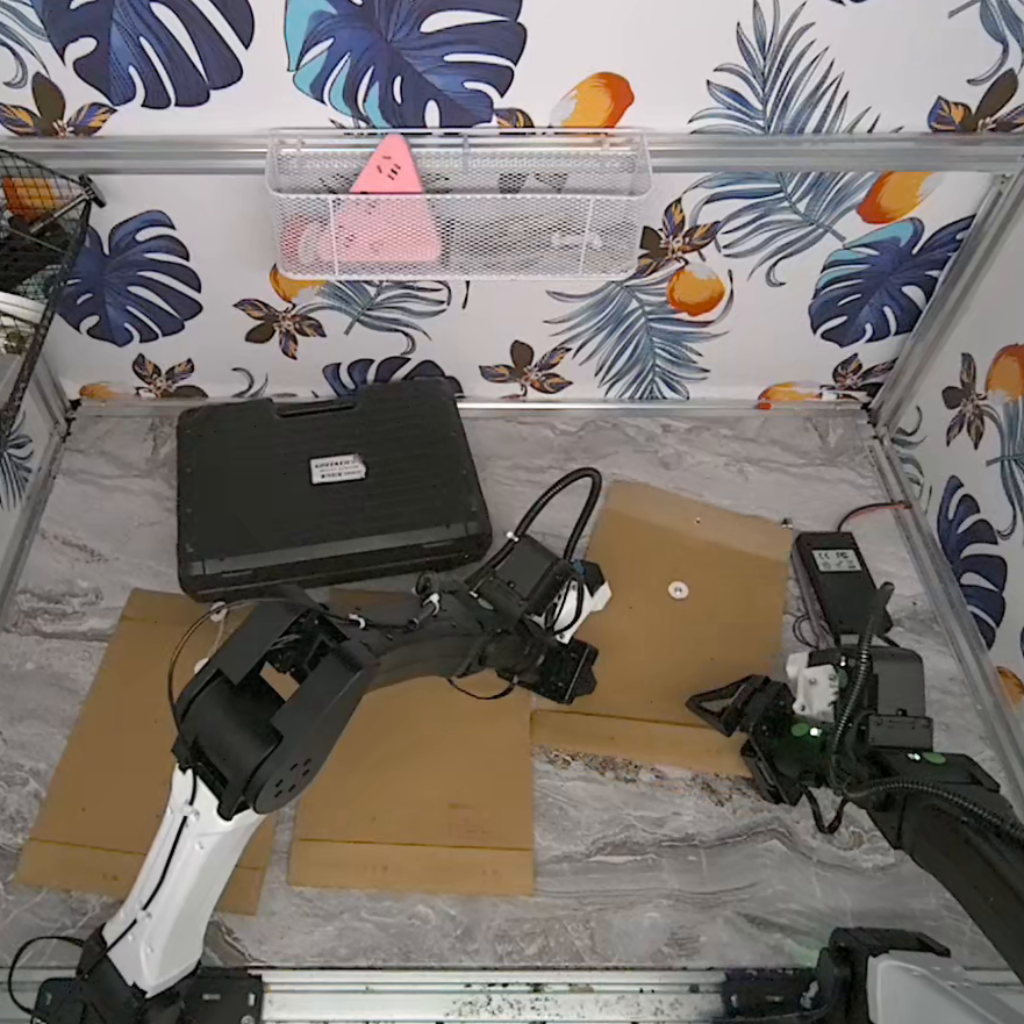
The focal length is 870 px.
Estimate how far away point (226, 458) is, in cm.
108.5
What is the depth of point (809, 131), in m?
0.952
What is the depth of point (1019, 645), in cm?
99.2
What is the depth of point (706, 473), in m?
1.169
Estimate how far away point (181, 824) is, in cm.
59.1
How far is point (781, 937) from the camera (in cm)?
80.9
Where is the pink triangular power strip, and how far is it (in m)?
(385, 217), 0.930 m
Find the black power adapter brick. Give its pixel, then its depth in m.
(850, 599), 1.020 m
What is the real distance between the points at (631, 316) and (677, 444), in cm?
18.7
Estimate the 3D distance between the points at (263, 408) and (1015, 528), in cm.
91.4
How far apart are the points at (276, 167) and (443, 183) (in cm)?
18.3
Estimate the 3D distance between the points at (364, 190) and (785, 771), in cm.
70.3
